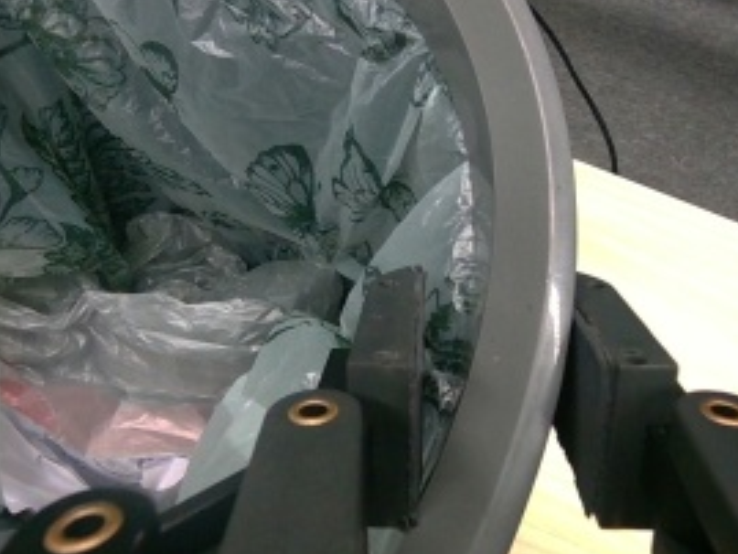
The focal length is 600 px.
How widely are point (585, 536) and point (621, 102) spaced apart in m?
1.187

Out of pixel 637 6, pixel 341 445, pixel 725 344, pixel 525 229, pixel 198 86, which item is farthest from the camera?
pixel 637 6

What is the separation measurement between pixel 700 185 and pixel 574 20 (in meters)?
0.523

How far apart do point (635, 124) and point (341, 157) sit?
1.262m

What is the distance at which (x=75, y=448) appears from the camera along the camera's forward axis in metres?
0.243

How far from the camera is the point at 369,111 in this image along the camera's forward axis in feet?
0.508

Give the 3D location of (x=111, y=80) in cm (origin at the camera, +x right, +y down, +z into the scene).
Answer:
(-8.8, -6.8, 21.5)

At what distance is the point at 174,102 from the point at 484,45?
0.463 ft

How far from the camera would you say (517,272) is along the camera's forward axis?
0.269 feet

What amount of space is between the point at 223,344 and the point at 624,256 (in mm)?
293

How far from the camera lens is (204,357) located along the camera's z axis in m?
0.229

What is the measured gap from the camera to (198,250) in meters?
0.294

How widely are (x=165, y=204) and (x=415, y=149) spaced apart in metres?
0.190

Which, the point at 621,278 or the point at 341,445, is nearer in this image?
the point at 341,445

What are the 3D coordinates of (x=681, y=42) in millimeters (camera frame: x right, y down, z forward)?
(757, -570, 1362)

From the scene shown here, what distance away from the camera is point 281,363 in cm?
13.1

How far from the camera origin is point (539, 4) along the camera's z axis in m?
1.423

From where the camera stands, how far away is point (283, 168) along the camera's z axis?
209 mm

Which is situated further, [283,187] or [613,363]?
[283,187]

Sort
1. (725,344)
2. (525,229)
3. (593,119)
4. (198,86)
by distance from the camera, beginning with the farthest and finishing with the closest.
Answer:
(593,119) > (725,344) > (198,86) > (525,229)

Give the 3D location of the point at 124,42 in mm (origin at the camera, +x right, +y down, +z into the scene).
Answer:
(-76, -74, 197)

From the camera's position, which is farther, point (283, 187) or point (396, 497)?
point (283, 187)

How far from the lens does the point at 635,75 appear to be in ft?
4.321
